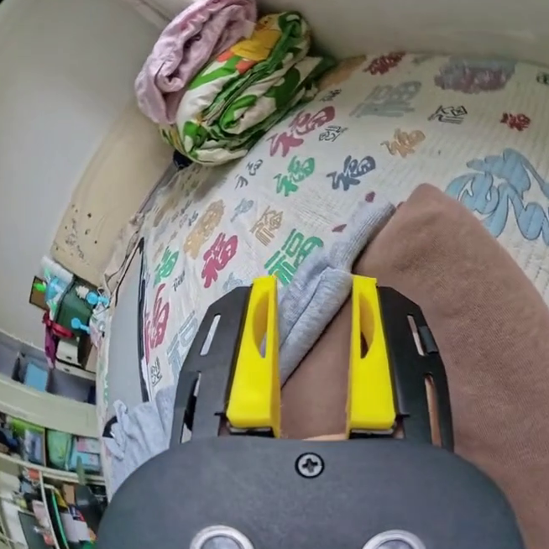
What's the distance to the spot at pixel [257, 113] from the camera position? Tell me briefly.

Around 67.3 cm.

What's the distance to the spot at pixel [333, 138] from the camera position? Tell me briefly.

Around 46.3 cm.

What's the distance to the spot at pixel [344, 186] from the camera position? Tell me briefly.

Around 37.0 cm.

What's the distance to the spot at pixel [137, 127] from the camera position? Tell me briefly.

Around 141.9 cm.

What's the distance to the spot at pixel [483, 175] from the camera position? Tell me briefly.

Around 20.9 cm.

